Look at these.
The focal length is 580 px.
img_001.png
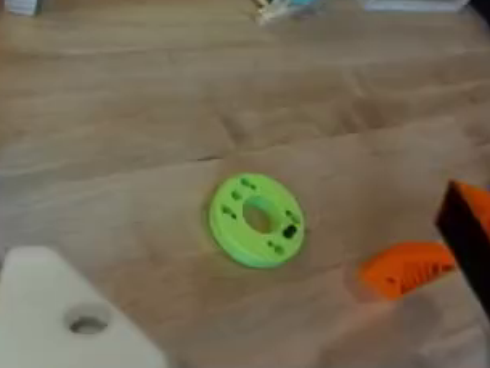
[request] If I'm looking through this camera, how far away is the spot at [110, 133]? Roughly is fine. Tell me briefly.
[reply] Close to 53 centimetres.
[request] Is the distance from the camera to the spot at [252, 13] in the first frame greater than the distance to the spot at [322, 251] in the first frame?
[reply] Yes
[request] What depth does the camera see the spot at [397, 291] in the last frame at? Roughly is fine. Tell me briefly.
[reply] That's 56 centimetres.
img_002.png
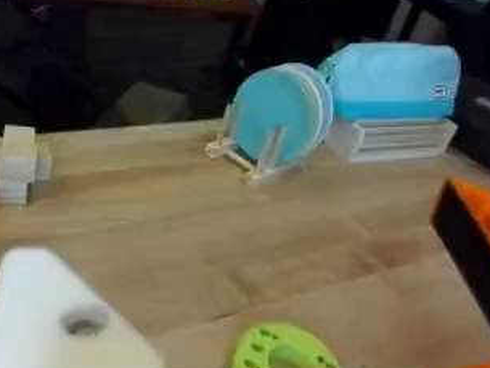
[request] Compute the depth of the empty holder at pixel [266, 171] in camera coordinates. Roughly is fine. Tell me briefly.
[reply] About 72 centimetres.
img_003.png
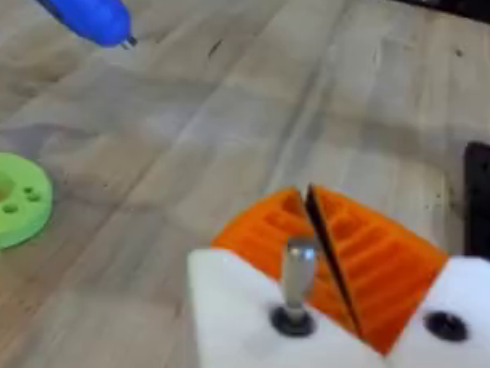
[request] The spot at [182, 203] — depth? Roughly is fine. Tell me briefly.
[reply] The depth is 44 centimetres.
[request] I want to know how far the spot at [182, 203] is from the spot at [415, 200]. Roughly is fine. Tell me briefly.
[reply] That's roughly 20 centimetres.
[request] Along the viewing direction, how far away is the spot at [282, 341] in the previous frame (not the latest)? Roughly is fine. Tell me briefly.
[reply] 49 centimetres or so.
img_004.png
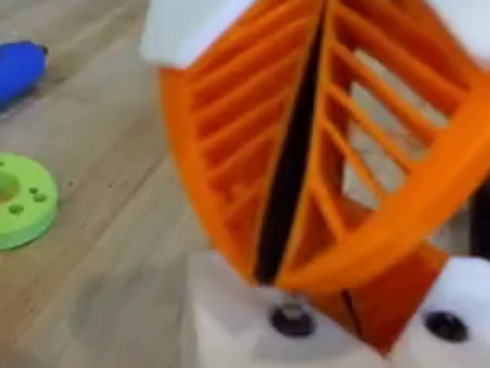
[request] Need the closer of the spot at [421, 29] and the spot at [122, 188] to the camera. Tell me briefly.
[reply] It's the spot at [421, 29].
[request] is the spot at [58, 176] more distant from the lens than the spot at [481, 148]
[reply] Yes
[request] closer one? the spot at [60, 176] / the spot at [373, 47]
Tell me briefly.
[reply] I'd say the spot at [373, 47].
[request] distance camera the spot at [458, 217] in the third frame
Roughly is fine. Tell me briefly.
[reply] 50 centimetres, roughly.
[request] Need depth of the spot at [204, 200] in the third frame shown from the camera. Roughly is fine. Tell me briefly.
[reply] About 45 centimetres from the camera.
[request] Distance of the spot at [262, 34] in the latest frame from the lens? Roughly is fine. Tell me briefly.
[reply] That's 15 centimetres.
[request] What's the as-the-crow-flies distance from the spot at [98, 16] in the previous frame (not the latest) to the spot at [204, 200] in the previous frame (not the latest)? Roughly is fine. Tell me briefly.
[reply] Close to 16 centimetres.
